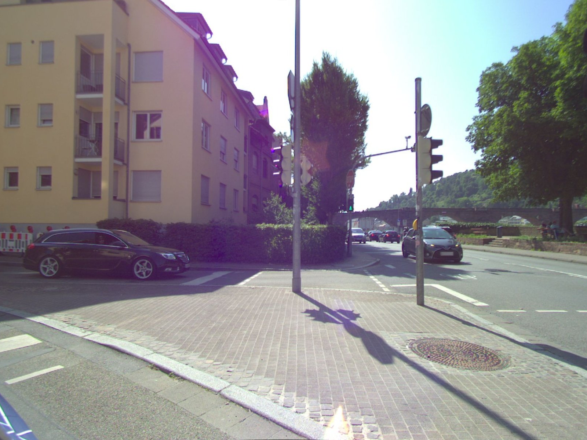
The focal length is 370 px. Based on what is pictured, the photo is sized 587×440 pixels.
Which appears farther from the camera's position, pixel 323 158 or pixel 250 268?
pixel 323 158

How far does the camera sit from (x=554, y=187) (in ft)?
93.0

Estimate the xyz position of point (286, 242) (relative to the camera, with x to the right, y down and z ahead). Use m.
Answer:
(-0.29, 0.90, 15.03)

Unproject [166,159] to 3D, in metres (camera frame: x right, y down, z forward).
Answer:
(-5.94, -2.75, 16.95)

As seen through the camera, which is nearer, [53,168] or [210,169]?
[53,168]

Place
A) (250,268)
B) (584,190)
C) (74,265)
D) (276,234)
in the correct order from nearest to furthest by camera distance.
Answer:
(74,265) → (250,268) → (276,234) → (584,190)

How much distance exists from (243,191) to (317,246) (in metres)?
13.4

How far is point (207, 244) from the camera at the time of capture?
1521 centimetres

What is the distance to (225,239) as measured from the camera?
15.0m

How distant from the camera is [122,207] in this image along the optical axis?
666 inches

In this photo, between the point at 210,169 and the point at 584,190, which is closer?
the point at 210,169

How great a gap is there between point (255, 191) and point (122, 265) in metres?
20.7

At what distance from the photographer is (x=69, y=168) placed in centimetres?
1596

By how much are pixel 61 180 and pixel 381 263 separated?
14456 mm

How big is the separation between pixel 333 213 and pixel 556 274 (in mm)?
10240

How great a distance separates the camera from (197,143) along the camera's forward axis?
57.7 ft

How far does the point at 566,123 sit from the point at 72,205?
28365 millimetres

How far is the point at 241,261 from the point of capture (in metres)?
15.2

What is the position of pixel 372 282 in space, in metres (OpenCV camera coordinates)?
(2.22, 1.71, 10.46)

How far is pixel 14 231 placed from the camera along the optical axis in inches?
620

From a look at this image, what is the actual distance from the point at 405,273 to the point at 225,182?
44.6ft

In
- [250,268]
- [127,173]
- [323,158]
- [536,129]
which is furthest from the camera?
[536,129]

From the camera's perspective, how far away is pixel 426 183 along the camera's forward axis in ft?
22.2
